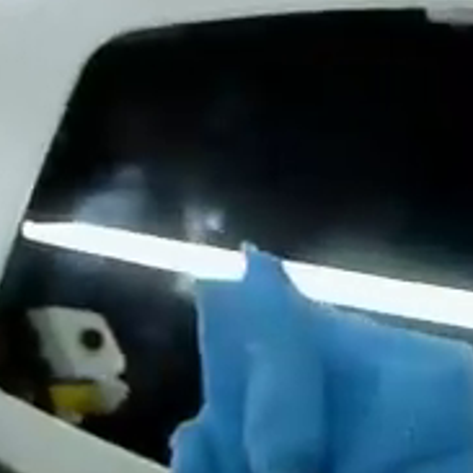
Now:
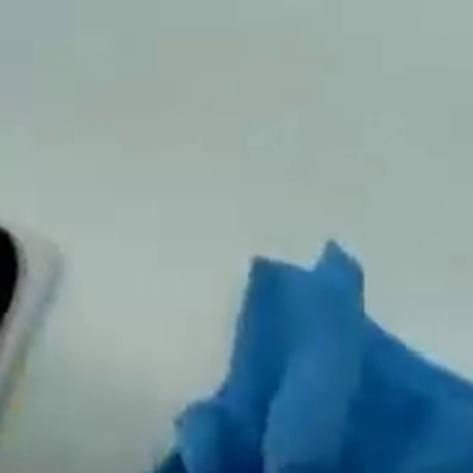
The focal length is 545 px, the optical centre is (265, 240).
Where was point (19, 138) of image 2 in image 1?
out of view
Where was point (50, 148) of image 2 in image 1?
out of view
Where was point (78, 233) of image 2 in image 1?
out of view
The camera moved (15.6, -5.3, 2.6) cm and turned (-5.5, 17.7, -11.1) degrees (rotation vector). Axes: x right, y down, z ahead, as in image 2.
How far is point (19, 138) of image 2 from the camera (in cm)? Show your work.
Match in image 1: out of view, so can't triangulate
Depth ≈ 14.2 cm
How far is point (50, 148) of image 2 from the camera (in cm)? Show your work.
Match in image 1: out of view, so can't triangulate
Depth ≈ 14.1 cm
